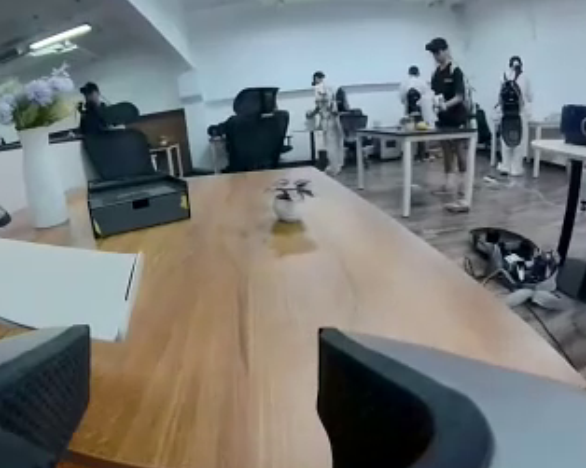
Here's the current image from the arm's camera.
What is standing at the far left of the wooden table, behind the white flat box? It is a white vase holding pale purple flowers.
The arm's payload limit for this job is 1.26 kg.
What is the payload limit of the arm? 1.26 kg
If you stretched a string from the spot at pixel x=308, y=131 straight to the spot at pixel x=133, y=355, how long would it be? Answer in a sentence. I'd say 4.99 meters.
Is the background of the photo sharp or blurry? The background is somewhat blurry, with little fine detail on the people.
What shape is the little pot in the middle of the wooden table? The little pot is rounded, almost like a ball.
